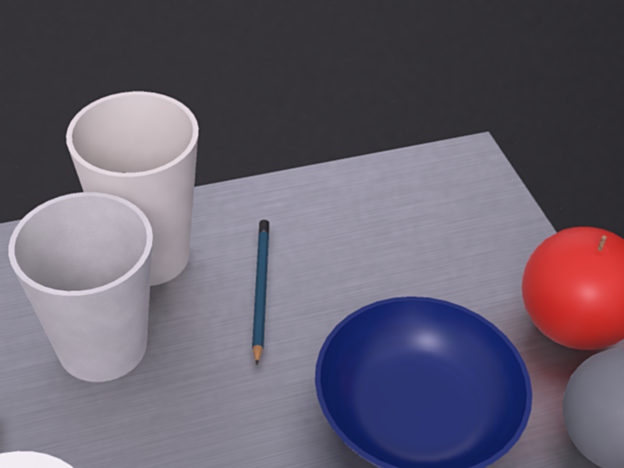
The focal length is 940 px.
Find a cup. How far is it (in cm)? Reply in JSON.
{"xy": [86, 260], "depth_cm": 55.1}
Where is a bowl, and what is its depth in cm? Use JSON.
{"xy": [423, 385], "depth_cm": 54.9}
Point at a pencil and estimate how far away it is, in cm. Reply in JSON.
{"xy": [260, 289], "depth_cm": 59.1}
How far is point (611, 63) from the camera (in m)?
2.358
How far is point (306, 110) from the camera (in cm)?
218.7
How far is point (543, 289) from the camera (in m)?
0.545
